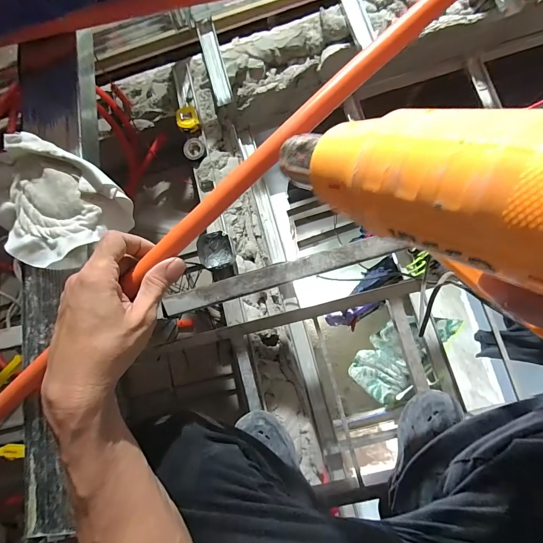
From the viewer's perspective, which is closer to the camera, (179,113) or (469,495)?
(469,495)

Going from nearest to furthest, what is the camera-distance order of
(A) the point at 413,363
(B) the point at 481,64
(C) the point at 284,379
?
(A) the point at 413,363 → (C) the point at 284,379 → (B) the point at 481,64

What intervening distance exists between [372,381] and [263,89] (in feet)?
3.921

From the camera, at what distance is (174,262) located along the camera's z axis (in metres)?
0.279

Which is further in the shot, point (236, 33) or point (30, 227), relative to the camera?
point (236, 33)

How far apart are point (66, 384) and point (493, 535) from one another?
1.419 feet

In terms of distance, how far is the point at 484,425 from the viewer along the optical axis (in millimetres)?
406

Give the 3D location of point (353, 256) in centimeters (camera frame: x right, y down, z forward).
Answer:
(9.3, -1.7, 34.6)

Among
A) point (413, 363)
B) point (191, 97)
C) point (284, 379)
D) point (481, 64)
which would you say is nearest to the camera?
point (413, 363)

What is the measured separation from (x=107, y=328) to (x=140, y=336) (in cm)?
2.7

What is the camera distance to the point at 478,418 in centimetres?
41.6

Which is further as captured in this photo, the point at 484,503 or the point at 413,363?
the point at 413,363

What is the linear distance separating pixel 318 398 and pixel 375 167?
3.003ft

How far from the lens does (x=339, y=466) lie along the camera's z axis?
2.964 feet

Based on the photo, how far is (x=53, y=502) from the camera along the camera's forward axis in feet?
0.999

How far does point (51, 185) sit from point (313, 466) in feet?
2.635

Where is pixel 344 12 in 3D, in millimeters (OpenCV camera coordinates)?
(213, -759, 904)

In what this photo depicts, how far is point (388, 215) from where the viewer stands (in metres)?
0.159

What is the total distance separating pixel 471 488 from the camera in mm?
352

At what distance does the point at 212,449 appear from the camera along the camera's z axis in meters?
0.324

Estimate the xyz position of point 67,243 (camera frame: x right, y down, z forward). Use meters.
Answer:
(-0.218, -0.030, 0.325)

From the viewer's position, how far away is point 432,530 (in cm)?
35.8

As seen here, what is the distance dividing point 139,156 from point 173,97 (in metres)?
0.221
